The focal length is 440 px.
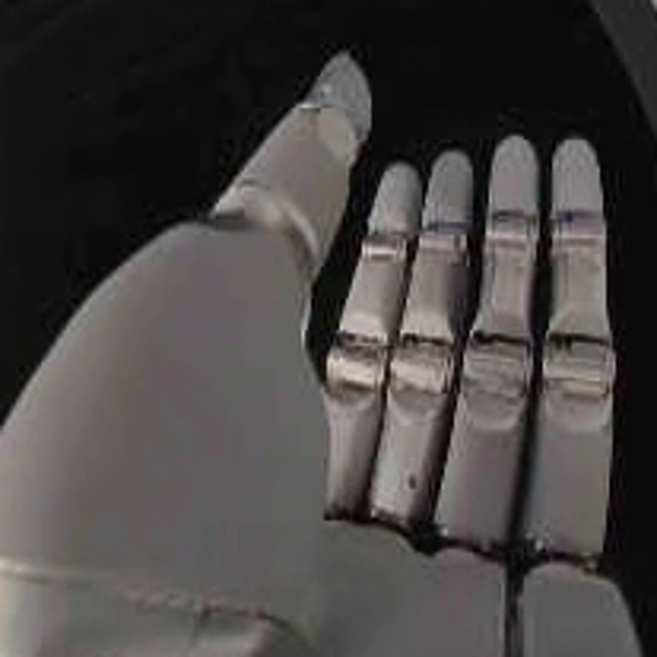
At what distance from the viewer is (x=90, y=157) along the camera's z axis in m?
0.920

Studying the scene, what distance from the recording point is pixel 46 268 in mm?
909

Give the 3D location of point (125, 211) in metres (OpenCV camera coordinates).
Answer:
(-0.447, -0.204, 0.867)

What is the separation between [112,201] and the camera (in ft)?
2.910

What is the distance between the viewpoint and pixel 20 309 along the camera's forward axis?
0.911 m

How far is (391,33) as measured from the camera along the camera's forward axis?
0.802 meters

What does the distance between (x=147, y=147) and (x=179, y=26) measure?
0.275 meters

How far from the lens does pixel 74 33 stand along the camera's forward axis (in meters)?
0.996

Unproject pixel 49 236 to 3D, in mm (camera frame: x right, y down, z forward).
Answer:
(-693, -173, 918)

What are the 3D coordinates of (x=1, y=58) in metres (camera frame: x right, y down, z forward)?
(-1.100, -0.718, 1.069)

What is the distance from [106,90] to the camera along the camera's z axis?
93.6 centimetres

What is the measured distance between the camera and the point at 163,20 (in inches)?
36.53

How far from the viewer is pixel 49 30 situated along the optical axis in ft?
3.367

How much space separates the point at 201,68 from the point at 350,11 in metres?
0.355

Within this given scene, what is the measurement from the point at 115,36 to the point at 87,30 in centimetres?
13.2
